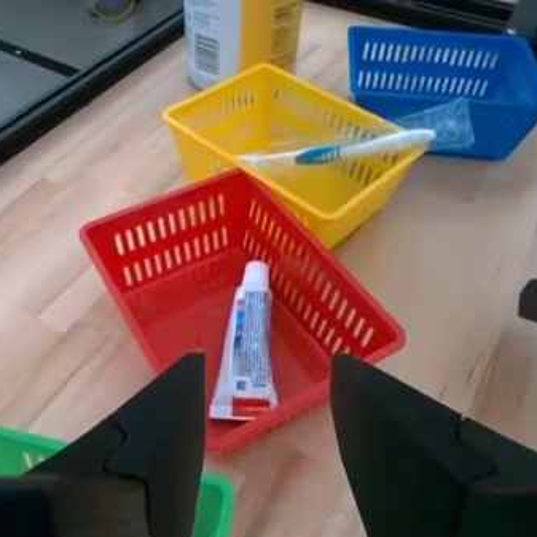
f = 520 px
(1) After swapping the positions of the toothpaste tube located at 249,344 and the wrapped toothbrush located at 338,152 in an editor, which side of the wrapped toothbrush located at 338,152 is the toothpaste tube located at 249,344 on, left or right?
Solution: right
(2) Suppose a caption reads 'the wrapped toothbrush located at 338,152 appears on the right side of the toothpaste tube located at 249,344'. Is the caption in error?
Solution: no
